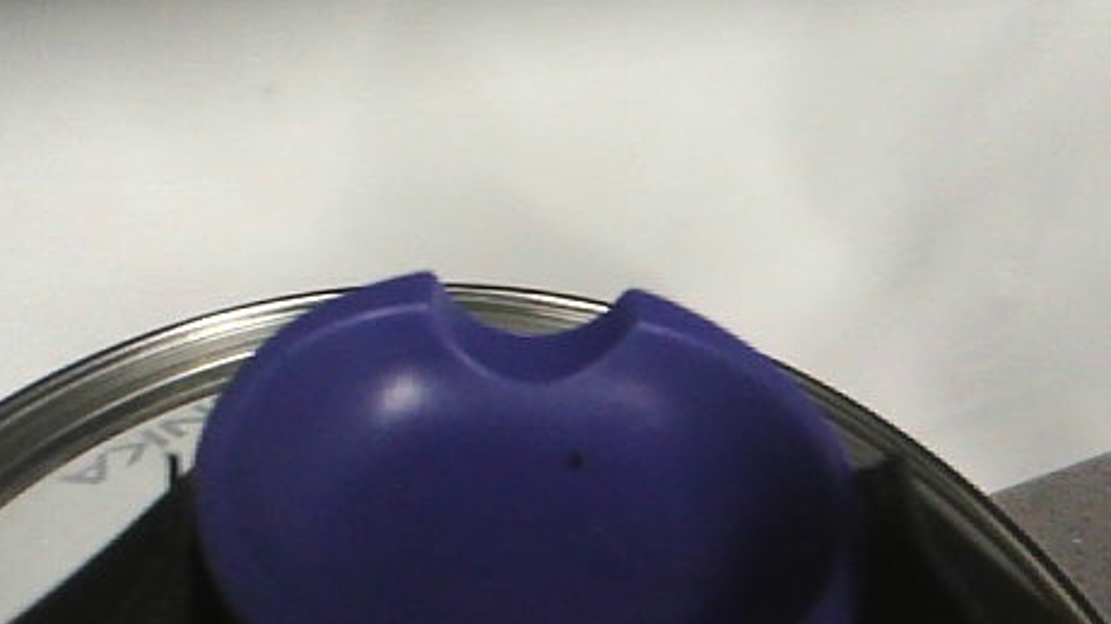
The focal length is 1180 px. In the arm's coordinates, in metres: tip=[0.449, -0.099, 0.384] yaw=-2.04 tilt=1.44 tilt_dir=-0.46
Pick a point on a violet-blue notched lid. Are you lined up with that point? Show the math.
Violet-blue notched lid: pixel (553, 560)
Going straight down, the gripper lands at: (546, 542)
Error right in the picture ~ 0.000 m
Error up in the picture ~ -0.005 m
Picture right, in the arm's axes = (cos(yaw), sin(yaw)) = (cos(-2.04), sin(-2.04)) = (-0.452, -0.892)
Picture up, in the arm's axes = (-sin(yaw), cos(yaw)) = (0.892, -0.452)
Move = error right * picture right + error up * picture up = 0.000 * (-0.452, -0.892) + (-0.005) * (0.892, -0.452) = (-0.004, 0.002) m
Goal = tip + move = (0.449, -0.099) + (-0.004, 0.002) = (0.445, -0.097) m
Distance to move = sqrt((-0.004)**2 + 0.002**2) = 0.004 m
Lined up (within 0.02 m)? 0.004 < 0.02, so yes
